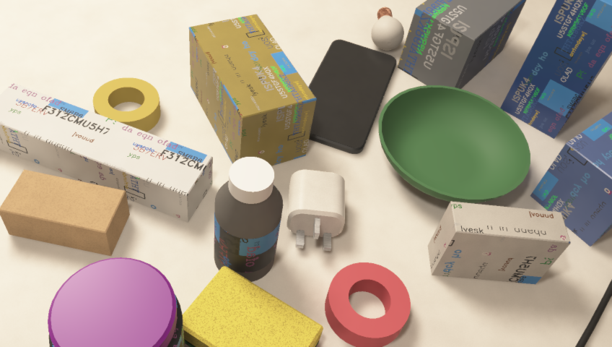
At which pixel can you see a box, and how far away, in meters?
(457, 39), 0.573 meters

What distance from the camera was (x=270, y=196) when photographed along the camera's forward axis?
0.40 m

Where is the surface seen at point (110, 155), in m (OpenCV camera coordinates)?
(-0.155, -0.014, 0.467)

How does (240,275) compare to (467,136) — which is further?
(467,136)

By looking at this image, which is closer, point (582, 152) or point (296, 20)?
point (582, 152)

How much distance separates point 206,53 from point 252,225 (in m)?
0.18

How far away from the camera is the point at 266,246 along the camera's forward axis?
423mm

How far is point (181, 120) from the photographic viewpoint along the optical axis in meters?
0.55

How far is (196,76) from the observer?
0.55m

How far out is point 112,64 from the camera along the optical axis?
589mm

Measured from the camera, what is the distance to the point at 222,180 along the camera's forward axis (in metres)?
0.51

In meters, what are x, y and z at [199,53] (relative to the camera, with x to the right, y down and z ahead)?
(-0.094, -0.105, 0.520)

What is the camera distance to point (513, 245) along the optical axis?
0.44m

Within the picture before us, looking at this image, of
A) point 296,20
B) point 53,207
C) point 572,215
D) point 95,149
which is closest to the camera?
point 53,207

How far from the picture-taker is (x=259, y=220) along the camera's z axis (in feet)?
1.30

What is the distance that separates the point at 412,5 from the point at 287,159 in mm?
309

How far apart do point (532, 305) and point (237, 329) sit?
239 millimetres

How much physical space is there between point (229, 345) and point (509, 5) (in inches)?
17.42
